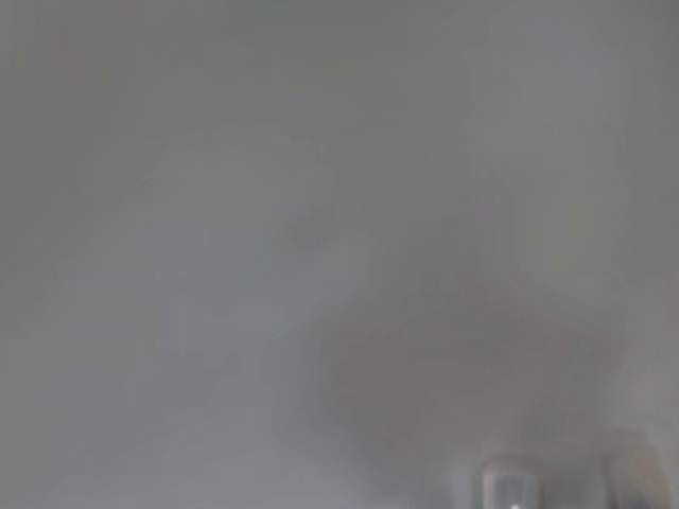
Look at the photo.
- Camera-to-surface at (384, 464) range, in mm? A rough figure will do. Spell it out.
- One hundred ninety-two millimetres.
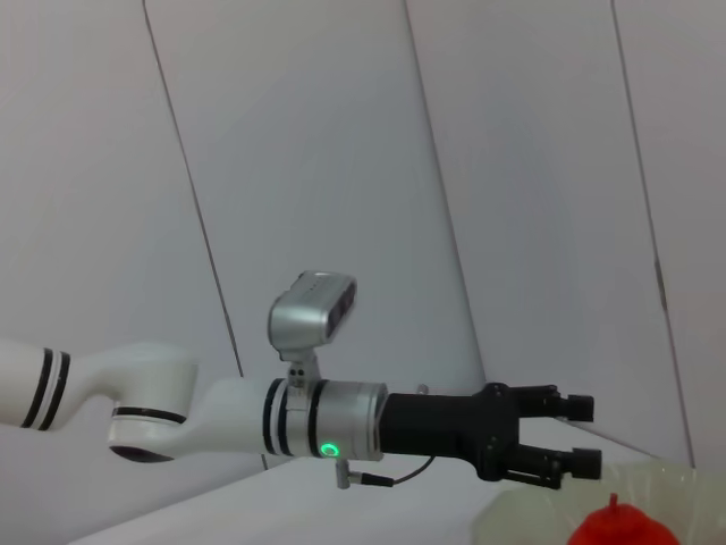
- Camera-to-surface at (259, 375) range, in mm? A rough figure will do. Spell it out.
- Nine hundred fourteen millimetres.
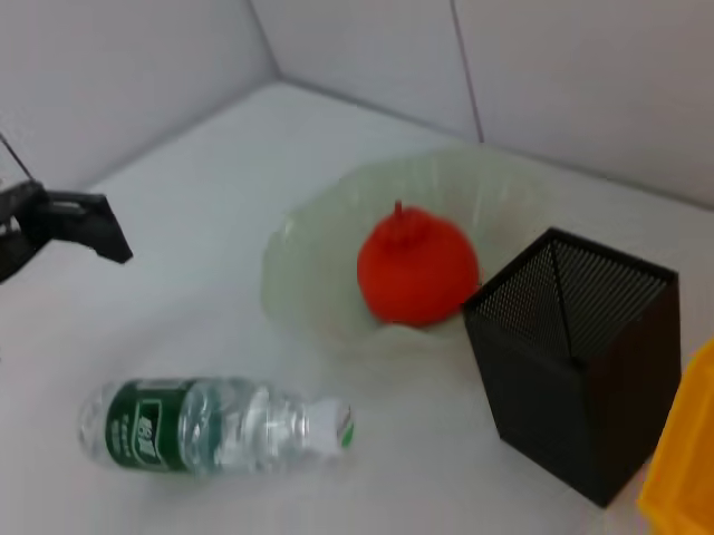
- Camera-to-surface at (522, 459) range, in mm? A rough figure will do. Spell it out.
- Three hundred seventy-seven millimetres.
